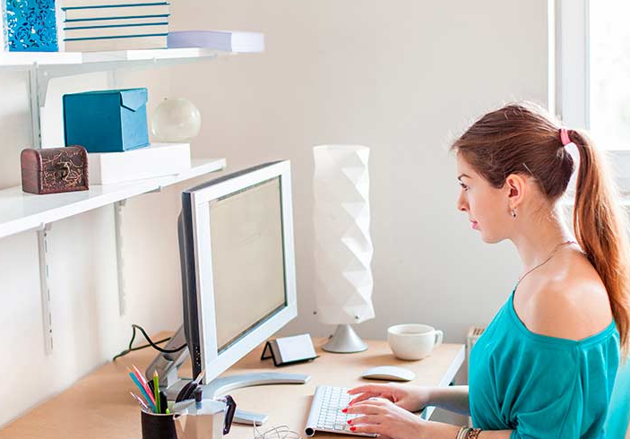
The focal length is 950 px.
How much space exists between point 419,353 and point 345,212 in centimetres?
37

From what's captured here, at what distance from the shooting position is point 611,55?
8.32ft

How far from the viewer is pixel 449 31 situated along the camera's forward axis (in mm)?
2445

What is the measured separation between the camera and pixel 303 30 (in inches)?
99.6

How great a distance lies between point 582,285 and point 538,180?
0.20 meters

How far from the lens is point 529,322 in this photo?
62.5 inches

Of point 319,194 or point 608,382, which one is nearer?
point 608,382

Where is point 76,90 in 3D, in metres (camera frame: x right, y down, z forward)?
(-0.54, -0.29, 2.17)

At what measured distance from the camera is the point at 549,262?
1651mm

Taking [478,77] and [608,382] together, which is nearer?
[608,382]

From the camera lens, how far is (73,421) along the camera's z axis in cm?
189

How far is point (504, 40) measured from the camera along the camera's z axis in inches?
95.3

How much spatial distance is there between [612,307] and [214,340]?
2.39 ft

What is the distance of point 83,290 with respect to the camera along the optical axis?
85.6 inches

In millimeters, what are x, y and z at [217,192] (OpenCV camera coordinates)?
(-185, -52, 1812)

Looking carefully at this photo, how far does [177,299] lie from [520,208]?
1.24 m

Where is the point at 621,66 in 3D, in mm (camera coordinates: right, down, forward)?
(816, -407, 2538)

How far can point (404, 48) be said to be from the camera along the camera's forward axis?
248cm

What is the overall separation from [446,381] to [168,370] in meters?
0.60

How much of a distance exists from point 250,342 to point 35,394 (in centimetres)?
46

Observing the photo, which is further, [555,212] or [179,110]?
[179,110]
